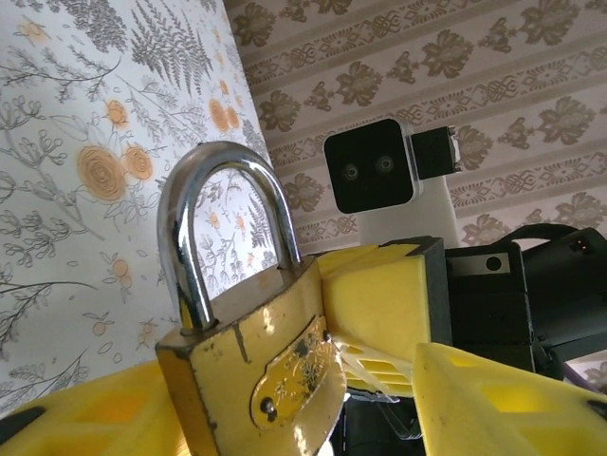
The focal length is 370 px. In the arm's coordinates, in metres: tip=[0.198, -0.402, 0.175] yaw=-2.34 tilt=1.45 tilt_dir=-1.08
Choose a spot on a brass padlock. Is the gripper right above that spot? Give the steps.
Brass padlock: pixel (248, 365)
Spot straight below the gripper: (313, 364)
Error right in the image ≈ -0.027 m
Error up in the image ≈ -0.011 m
Image right, in the arm's axes = (cos(yaw), sin(yaw)) = (cos(-2.34), sin(-2.34)) = (-0.696, -0.718)
Image up, in the arm's axes = (-sin(yaw), cos(yaw)) = (0.718, -0.696)
Move = error right * image right + error up * image up = -0.027 * (-0.696, -0.718) + (-0.011) * (0.718, -0.696) = (0.011, 0.027) m
Goal = tip + move = (0.198, -0.402) + (0.011, 0.027) = (0.209, -0.375) m
Length of the move = sqrt(0.011^2 + 0.027^2) = 0.029 m
Lined up (within 0.02 m)? 0.029 >= 0.02, so no
